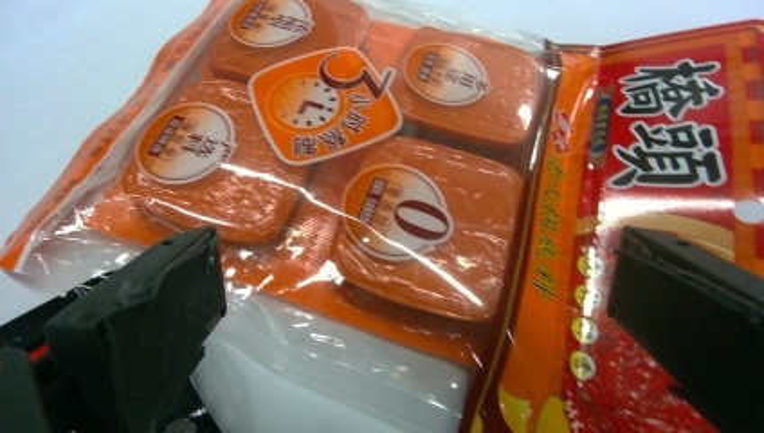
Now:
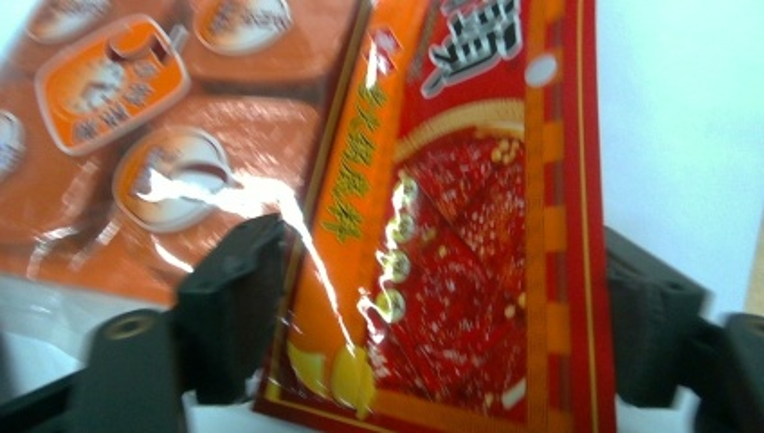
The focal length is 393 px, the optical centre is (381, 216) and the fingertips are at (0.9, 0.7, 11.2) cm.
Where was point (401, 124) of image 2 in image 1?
[580, 202]
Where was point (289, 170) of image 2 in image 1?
[501, 228]
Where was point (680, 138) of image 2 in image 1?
out of view
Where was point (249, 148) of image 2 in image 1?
[465, 200]
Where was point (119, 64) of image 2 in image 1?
[335, 90]
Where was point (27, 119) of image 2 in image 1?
[242, 121]
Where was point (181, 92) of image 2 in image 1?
[395, 130]
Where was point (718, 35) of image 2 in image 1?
out of view
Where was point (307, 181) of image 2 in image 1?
[517, 240]
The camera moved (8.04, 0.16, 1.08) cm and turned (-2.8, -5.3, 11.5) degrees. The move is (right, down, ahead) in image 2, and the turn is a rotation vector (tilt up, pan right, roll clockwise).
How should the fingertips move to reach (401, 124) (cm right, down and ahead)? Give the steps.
Match in image 1: (580, 202)
Lens distortion: small
With the camera's turn undone = (580, 202) rotated by (2.8, 5.3, -11.5) degrees = (620, 136)
Parallax in x = 620 - 401 = 219 px
Pixels from centre = 620 - 381 = 239 px
Depth = (focal length * move right - pixels from centre * move ahead) / parallax = (393 * 8.04 - 239 * 1.08) / 219 = (3159.72 - 258.12) / 219 = 2901.6 / 219 = 13.2 cm
Right of the camera = (x - centre x) * depth / focal length = (401 - 381) * 13.2 / 393 = 0.7 cm
Down from the camera = (y - centre y) * depth / focal length = (124 - 216) * 13.2 / 393 = -3.1 cm
Offset = (right, down, depth) - fingertips = (0.7, -3.1, 13.2) - (0.9, 0.7, 11.2) = (-0.2, -3.8, 2.0) cm
If I closed now, would that point be between the fingertips? no
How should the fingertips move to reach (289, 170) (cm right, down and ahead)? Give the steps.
Match in image 1: (501, 228)
Lens distortion: small
With the camera's turn undone = (501, 228) rotated by (2.8, 5.3, -11.5) degrees = (540, 180)
Parallax in x = 540 - 289 = 251 px
Pixels from centre = 540 - 381 = 159 px
Depth = (focal length * move right - pixels from centre * move ahead) / parallax = (393 * 8.04 - 159 * 1.08) / 251 = (3159.72 - 171.72) / 251 = 2988 / 251 = 11.9 cm
Right of the camera = (x - centre x) * depth / focal length = (289 - 381) * 11.9 / 393 = -2.8 cm
Down from the camera = (y - centre y) * depth / focal length = (170 - 216) * 11.9 / 393 = -1.4 cm
Offset = (right, down, depth) - fingertips = (-2.8, -1.4, 11.9) - (0.9, 0.7, 11.2) = (-3.7, -2.1, 0.7) cm
If I closed now, would that point be between the fingertips? maybe
